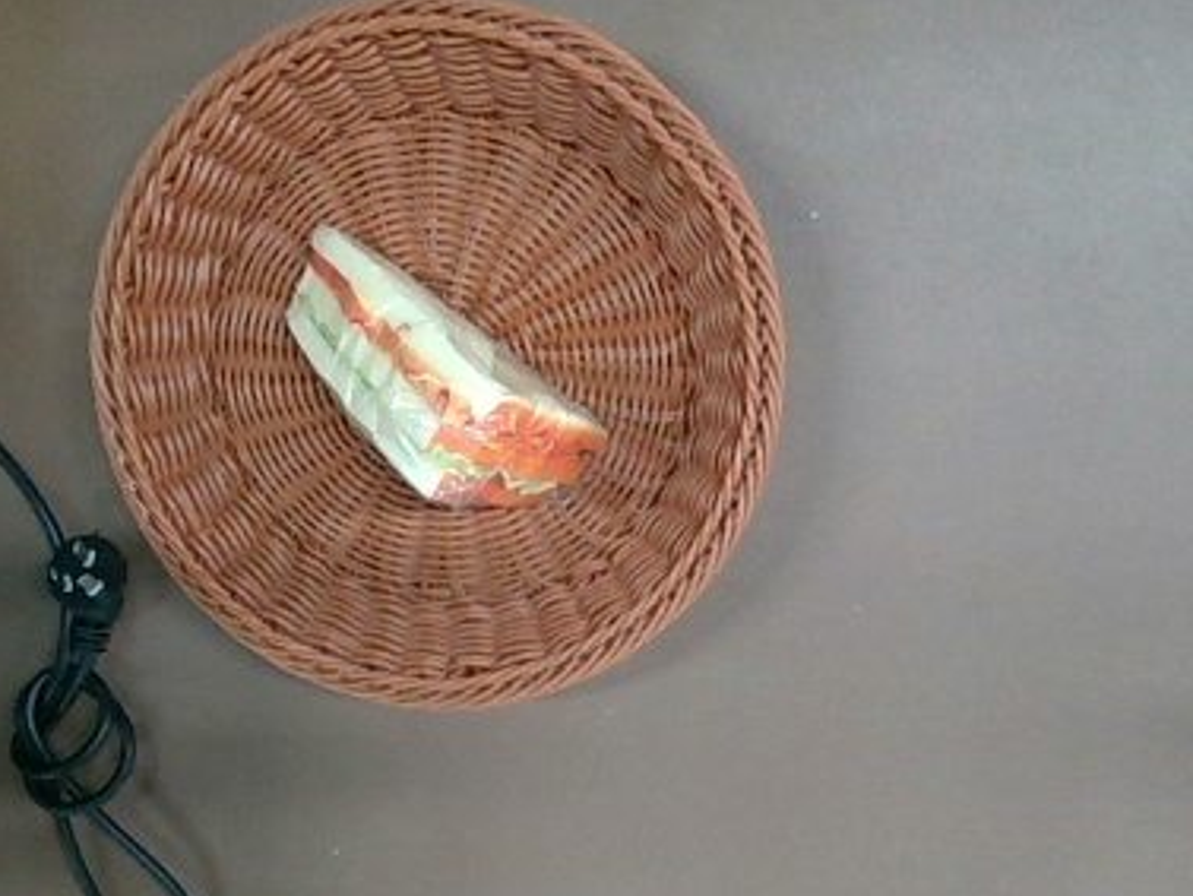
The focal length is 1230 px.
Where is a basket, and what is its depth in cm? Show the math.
Location: (482, 140)
Edges: (93, 349), (783, 349)
Size in the image = 783 - 93 = 690 px
Physical size ≈ 29.1 cm
Distance = focal length × physical size / size in the image = 1230 × 29.1 / 690 = 51.9 cm
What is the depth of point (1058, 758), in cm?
59.6
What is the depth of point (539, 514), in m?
0.570
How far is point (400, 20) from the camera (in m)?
0.479
